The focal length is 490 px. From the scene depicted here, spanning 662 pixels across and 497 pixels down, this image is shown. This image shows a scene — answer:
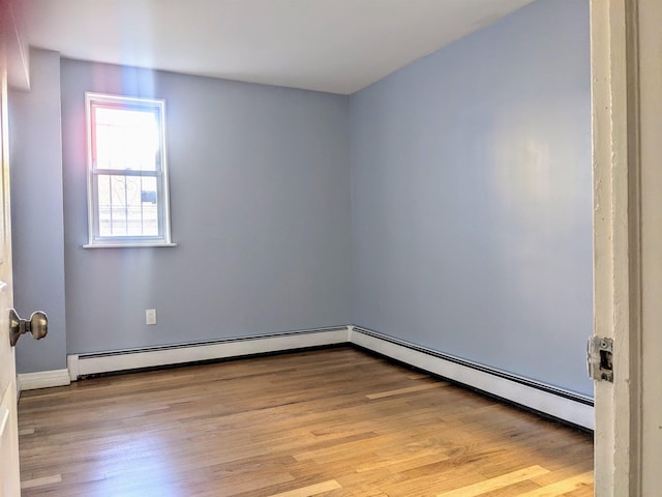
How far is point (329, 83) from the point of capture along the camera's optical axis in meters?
4.18

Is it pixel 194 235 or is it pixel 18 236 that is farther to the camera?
pixel 194 235

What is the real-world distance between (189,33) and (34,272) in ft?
6.17

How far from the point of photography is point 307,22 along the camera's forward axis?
9.75 ft

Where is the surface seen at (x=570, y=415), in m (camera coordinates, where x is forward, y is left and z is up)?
(2.53, -1.23, -0.86)

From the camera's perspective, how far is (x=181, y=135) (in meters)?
3.89

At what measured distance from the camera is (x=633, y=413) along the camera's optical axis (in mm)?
534

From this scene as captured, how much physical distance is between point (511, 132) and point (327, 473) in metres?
2.11

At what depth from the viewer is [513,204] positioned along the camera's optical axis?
9.46 feet

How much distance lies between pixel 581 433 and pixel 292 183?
2.87m

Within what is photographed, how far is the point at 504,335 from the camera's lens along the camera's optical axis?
117 inches

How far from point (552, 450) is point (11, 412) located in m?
2.18

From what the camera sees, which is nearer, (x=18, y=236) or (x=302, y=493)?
(x=302, y=493)

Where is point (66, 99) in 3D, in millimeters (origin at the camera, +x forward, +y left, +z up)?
(3516, 1886, 1059)

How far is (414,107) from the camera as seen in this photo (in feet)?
12.1

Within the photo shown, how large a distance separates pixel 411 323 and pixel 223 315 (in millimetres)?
1526

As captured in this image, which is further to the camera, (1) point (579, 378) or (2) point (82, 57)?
(2) point (82, 57)

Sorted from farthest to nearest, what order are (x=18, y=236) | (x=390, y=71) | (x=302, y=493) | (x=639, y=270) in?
(x=390, y=71) > (x=18, y=236) > (x=302, y=493) > (x=639, y=270)

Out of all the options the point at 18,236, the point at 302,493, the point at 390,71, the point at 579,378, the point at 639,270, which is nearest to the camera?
the point at 639,270

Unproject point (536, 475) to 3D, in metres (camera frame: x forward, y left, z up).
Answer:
(2.05, -0.85, -0.94)

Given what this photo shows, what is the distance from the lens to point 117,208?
3.74 metres

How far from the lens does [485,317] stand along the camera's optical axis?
3102mm

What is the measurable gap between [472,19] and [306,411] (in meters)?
2.51
